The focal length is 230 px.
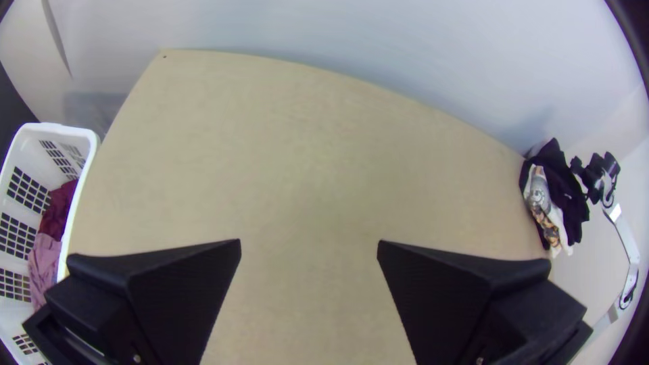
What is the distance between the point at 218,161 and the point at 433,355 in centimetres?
31.2

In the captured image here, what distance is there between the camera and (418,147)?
40.2 centimetres

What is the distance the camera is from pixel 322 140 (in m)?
0.354

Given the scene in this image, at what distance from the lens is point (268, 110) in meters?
0.354

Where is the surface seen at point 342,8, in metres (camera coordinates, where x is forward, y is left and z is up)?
(0.318, -0.060, 0.313)

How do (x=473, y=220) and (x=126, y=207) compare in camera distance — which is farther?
(x=473, y=220)

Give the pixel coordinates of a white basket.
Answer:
(80, 134)

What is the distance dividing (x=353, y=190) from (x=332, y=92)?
0.193m

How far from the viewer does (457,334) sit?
0.048 m

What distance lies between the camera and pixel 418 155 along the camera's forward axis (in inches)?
15.51

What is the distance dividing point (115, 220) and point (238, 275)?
7.49 inches

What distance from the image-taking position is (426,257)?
2.77 inches

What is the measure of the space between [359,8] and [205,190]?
1.278 feet

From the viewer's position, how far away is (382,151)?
14.75 inches

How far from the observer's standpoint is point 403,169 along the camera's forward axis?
371 mm

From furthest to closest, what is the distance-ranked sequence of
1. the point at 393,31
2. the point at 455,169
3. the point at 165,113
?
the point at 455,169, the point at 393,31, the point at 165,113

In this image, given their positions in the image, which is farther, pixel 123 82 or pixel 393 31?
pixel 123 82

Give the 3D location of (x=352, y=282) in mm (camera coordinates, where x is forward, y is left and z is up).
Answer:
(282, -58, -125)
